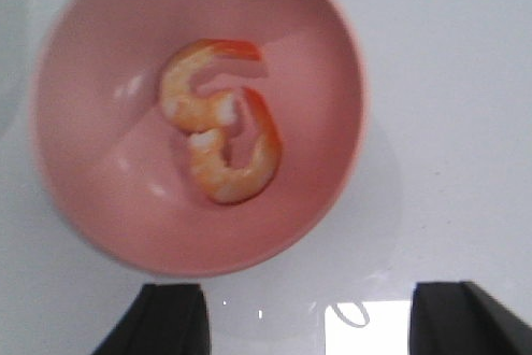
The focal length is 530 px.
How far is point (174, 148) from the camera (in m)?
0.26
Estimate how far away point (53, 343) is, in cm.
26.5
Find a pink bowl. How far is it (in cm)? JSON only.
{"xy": [112, 159], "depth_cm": 24.6}
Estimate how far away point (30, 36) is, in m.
0.28
